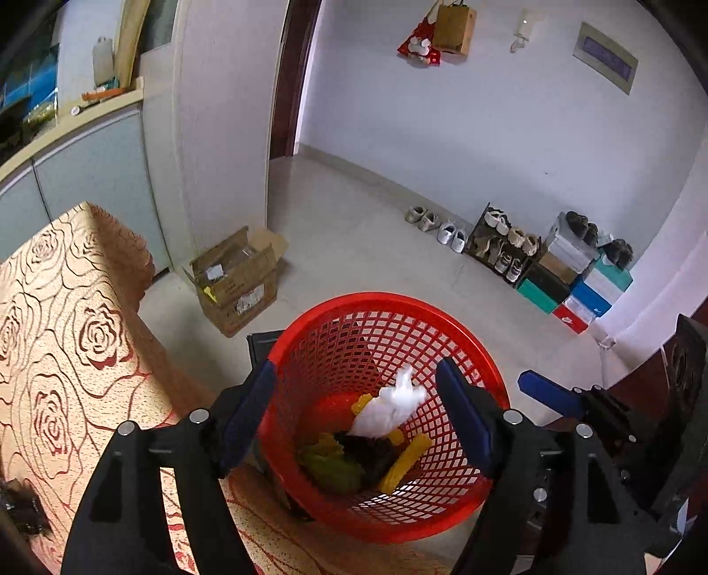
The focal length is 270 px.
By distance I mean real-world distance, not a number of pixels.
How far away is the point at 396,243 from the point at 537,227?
903mm

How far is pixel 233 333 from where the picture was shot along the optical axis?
88.9 cm

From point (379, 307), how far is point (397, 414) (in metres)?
0.120

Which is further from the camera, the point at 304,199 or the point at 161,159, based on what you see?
the point at 304,199

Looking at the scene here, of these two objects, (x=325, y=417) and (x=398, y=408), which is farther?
(x=325, y=417)

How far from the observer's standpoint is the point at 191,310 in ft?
2.977

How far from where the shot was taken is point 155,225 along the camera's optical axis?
792mm

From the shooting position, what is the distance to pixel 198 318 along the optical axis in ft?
2.941

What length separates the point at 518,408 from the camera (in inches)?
35.19

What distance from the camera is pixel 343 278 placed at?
3.881 ft

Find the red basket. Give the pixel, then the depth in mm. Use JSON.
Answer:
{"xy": [469, 350], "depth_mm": 237}

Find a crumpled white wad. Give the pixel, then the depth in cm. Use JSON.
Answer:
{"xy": [392, 409], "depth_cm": 26.5}

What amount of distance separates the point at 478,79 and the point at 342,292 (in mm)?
1389

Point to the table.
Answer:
[58, 336]

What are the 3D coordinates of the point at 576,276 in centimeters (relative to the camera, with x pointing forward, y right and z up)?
(115.6, 126.0, 10.1)

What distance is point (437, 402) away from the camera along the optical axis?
27.5 cm

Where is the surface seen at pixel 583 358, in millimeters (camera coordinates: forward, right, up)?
(1149, 1361, -378)

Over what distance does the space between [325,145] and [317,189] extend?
53.1cm

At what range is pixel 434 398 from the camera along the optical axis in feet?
0.917

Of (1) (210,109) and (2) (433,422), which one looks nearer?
(2) (433,422)
